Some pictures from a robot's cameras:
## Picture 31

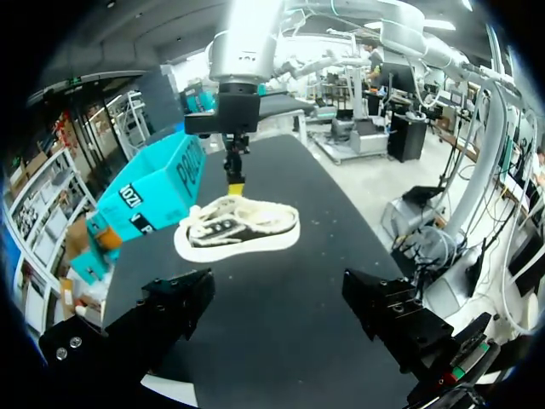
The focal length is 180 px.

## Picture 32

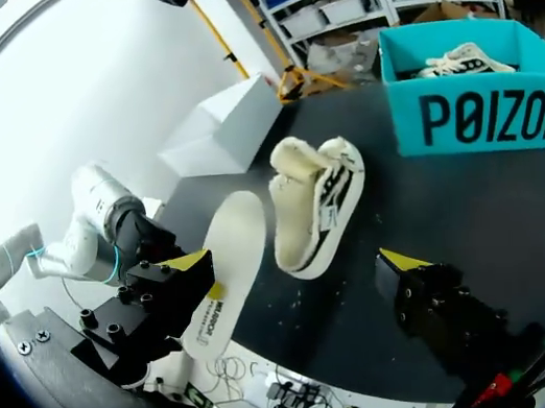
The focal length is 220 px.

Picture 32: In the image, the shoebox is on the right.
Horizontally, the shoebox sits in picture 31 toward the left.
